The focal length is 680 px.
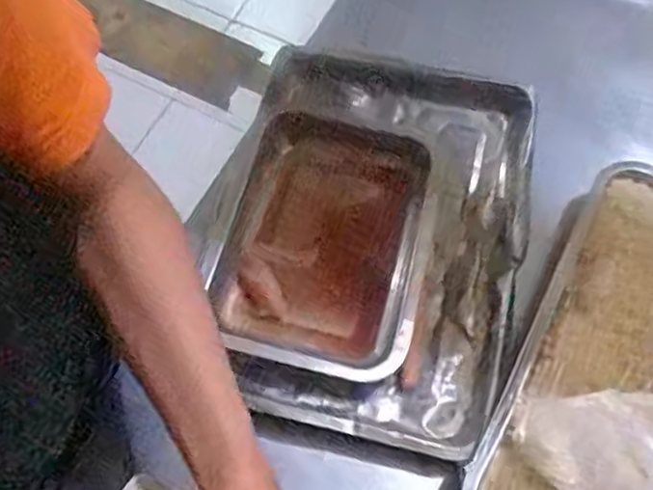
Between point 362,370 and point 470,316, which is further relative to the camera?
point 470,316

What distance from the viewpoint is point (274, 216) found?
663 mm

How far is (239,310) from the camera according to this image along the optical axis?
62.1 centimetres

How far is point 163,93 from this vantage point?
5.801 feet

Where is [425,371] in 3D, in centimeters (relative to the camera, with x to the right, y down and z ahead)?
(9.0, 11.5, 61.5)

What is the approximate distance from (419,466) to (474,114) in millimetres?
352

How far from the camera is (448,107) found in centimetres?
70.7

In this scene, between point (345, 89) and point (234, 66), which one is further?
point (234, 66)

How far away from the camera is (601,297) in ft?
1.970

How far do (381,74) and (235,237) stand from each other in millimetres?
234

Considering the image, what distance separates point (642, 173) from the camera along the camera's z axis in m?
0.650

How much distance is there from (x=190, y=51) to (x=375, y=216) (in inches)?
48.93

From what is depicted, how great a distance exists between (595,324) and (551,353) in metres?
0.049

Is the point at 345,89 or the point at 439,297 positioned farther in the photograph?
the point at 345,89

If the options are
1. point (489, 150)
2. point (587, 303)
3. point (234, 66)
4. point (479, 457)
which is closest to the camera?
point (479, 457)

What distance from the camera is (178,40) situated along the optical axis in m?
1.753

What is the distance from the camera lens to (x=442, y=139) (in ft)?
2.295

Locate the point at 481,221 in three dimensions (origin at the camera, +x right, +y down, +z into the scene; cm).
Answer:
(15.2, -2.3, 66.7)

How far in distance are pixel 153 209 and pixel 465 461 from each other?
31.8cm

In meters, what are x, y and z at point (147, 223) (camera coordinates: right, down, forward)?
(-0.114, -0.014, 0.432)

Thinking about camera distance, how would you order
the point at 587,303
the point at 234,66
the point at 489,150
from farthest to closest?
the point at 234,66 → the point at 489,150 → the point at 587,303

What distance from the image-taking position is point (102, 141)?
0.438 m

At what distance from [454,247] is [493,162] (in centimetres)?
10.1
